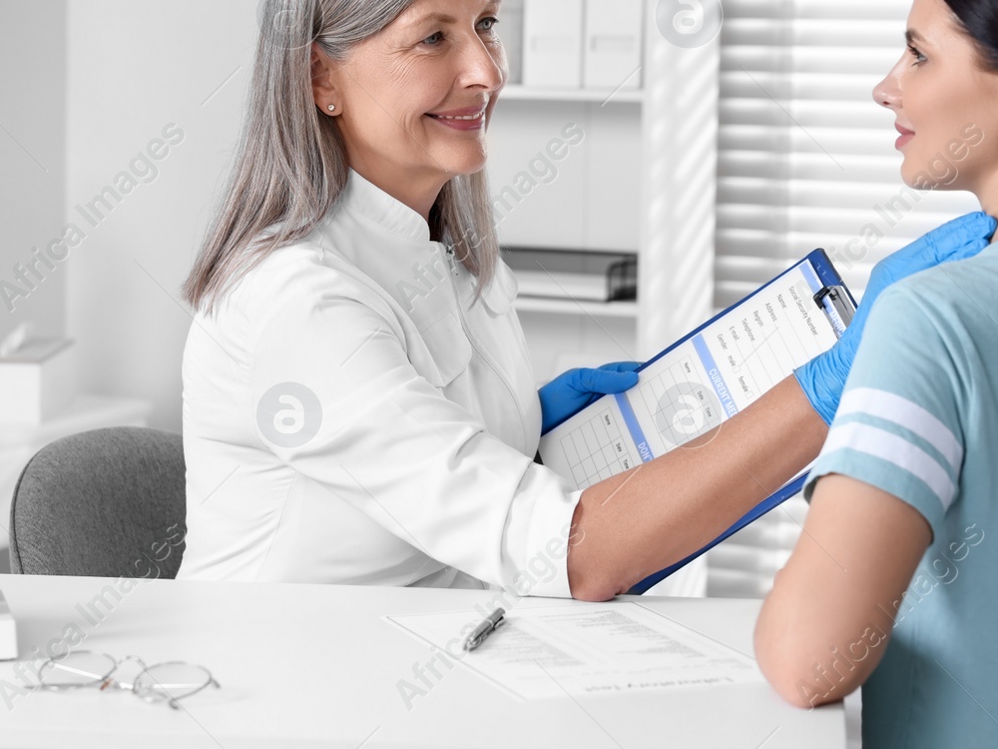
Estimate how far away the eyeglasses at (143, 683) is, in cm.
105.7
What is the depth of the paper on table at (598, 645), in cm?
114.4
